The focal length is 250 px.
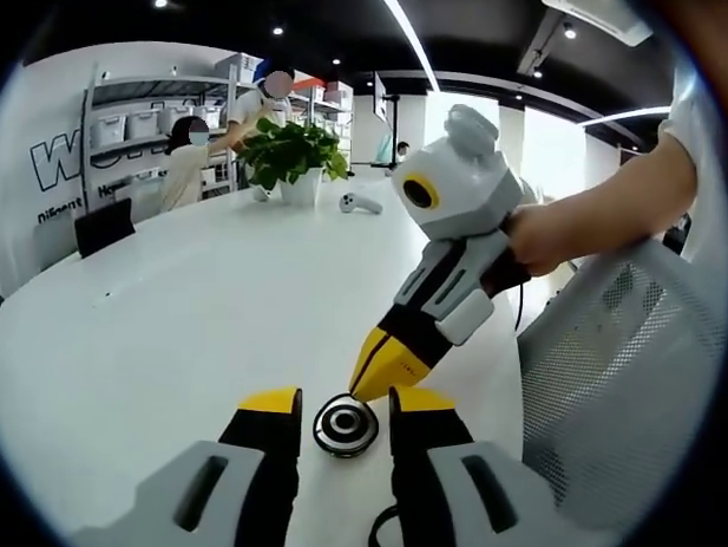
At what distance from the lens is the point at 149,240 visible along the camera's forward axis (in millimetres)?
492

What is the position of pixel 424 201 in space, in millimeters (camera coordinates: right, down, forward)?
(40, -47, 157)

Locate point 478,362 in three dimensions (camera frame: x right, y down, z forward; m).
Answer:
(0.116, 0.089, 0.222)

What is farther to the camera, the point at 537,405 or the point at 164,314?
the point at 164,314

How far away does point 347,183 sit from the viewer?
135.3 centimetres

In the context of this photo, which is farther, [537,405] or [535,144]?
[535,144]

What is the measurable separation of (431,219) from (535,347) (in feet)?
0.66

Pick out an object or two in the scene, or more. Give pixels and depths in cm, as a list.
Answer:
- metal wheel (346,428): 14.0 cm

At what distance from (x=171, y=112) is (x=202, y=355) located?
2190 millimetres

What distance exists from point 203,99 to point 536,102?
5.99 m

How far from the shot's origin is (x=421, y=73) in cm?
366.9

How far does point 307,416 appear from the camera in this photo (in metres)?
0.16

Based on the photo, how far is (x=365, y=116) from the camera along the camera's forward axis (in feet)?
16.19

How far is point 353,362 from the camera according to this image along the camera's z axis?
0.724ft

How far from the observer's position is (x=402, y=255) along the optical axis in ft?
1.48

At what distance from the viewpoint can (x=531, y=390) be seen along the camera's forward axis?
0.626ft

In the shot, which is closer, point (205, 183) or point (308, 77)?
point (205, 183)

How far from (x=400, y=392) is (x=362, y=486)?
3.38 inches
